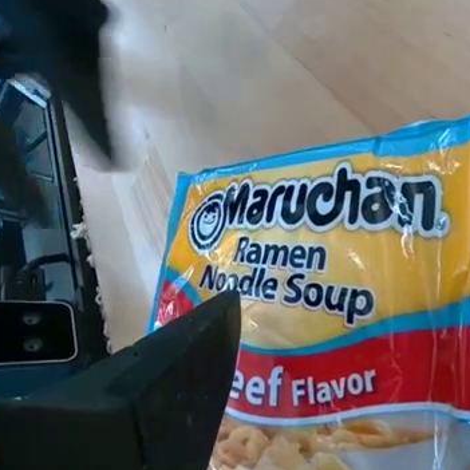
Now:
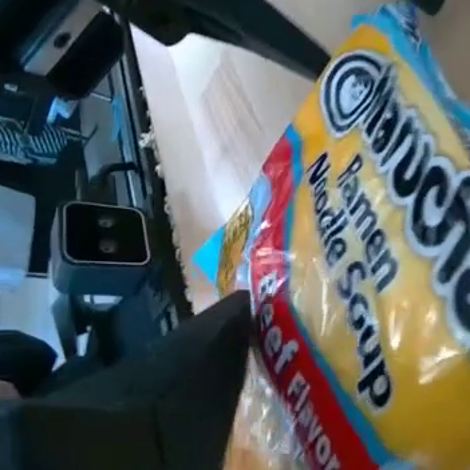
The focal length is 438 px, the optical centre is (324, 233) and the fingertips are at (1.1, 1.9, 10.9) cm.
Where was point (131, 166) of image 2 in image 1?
[62, 258]
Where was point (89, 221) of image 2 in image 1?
[12, 320]
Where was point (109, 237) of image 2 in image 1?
[33, 335]
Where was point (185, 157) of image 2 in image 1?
[116, 247]
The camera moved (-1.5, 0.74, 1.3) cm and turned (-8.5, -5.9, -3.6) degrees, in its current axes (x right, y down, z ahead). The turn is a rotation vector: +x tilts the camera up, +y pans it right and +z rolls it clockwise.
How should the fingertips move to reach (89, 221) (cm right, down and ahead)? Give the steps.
In image 1: (12, 320)
Lens distortion: small, but there's too little parallax to triangulate reliably
Depth ≈ 23.8 cm
Right of the camera = (x − centre x) × depth ÷ focal length = (89 − 324) × 23.8 ÷ 438 = -12.8 cm
Down from the camera = (y − centre y) × depth ÷ focal length = (221 − 233) × 23.8 ÷ 438 = -0.7 cm
From the fingertips = (right, down, depth) − fingertips = (-12.8, -0.7, 23.8) − (1.1, 1.9, 10.9) = (-13.9, -2.6, 12.9) cm
Would closing now pinch that exact spot? no
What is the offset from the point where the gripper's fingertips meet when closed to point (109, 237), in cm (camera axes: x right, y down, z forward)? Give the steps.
In image 1: (33, 335)
Lens distortion: small, but there's too little parallax to triangulate reliably
Depth ≈ 23.7 cm
Right of the camera = (x − centre x) × depth ÷ focal length = (109 − 324) × 23.7 ÷ 438 = -11.6 cm
Down from the camera = (y − centre y) × depth ÷ focal length = (237 − 233) × 23.7 ÷ 438 = 0.2 cm
From the fingertips = (right, down, depth) − fingertips = (-11.6, 0.2, 23.7) − (1.1, 1.9, 10.9) = (-12.7, -1.7, 12.8) cm
Would closing now pinch that exact spot? no
